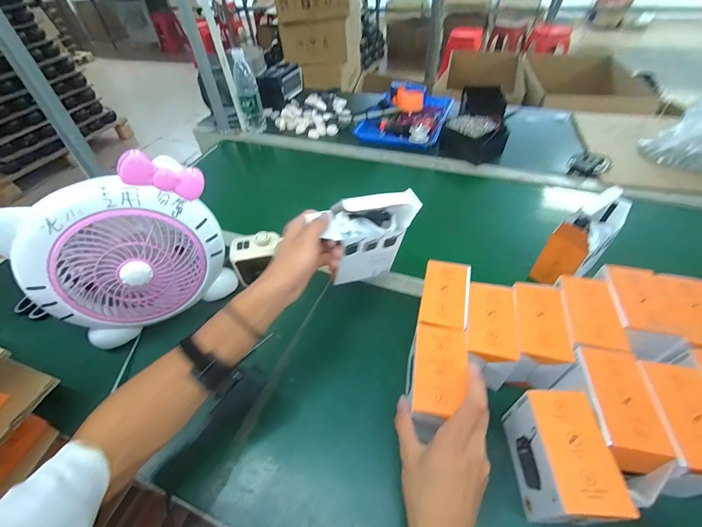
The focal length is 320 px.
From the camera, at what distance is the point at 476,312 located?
43.3 cm

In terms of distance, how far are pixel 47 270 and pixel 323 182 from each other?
74.0 cm

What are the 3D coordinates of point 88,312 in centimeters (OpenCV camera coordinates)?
(-39.2, 7.3, 47.4)

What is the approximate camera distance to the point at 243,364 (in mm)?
505

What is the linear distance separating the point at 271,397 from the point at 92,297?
0.30 m

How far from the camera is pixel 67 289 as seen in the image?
0.44m

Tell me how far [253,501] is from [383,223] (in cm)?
39.9

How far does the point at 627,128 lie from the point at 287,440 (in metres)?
1.22

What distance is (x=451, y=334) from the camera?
0.41m

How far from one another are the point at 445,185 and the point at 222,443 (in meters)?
0.75

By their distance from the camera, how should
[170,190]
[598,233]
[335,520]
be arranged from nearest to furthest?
[335,520], [170,190], [598,233]

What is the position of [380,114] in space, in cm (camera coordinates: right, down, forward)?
(9.7, -48.8, 104.3)

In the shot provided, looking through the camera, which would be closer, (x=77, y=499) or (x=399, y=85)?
(x=77, y=499)

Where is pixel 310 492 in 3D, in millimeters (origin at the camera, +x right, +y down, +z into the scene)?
(-50, 281, 390)

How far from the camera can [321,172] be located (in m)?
1.03

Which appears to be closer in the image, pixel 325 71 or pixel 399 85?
pixel 399 85

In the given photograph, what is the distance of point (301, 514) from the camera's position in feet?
1.23

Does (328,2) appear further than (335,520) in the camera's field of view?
Yes

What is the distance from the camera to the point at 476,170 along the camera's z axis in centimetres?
85.4

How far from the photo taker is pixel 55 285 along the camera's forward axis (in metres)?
0.44

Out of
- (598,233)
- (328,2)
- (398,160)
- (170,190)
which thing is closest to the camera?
(170,190)

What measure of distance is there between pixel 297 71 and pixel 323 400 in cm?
122.1

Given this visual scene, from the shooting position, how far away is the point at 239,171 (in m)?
1.12
